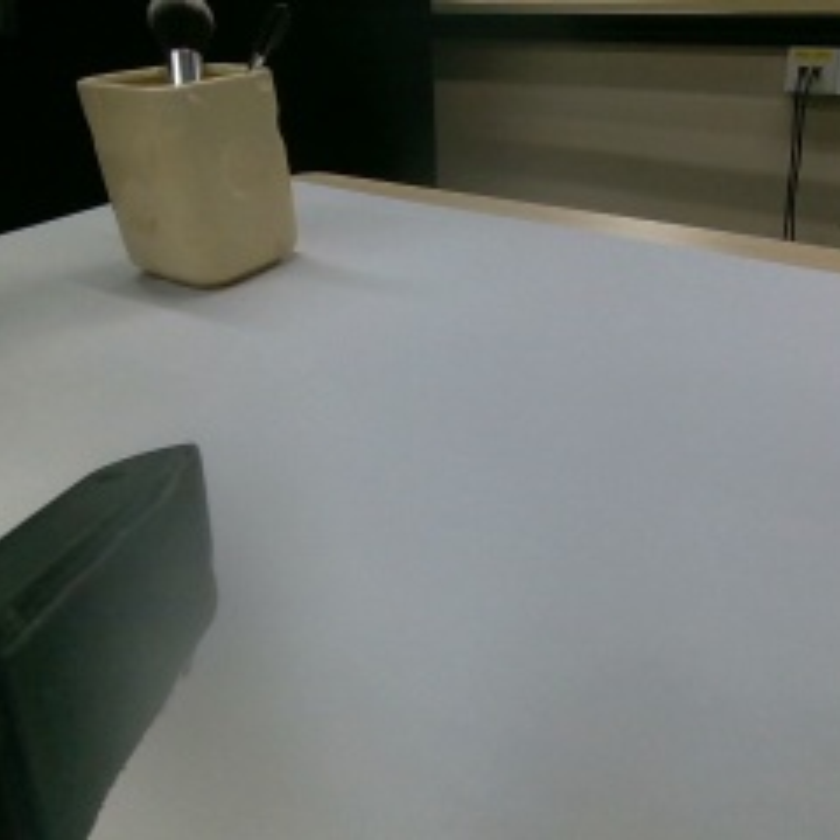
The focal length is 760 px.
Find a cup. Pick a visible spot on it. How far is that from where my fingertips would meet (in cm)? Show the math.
Where the fingertips would meet: pixel (569, 463), depth ≈ 11.2 cm
Cup: pixel (194, 169), depth ≈ 39.5 cm
Forward = object depth - fingertip depth = 39.5 - 11.2 = 28.3 cm
Right of the fingertips ≈ -17.3 cm
Down from the fingertips ≈ -13.6 cm
Total distance = sqrt(forward^2 + right^2 + down^2) = sqrt(28.3^2 + (-17.3)^2 + (-13.6)^2) = 35.8 cm
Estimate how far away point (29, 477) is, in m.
0.28
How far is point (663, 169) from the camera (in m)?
1.55
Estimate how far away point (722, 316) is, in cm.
37.2
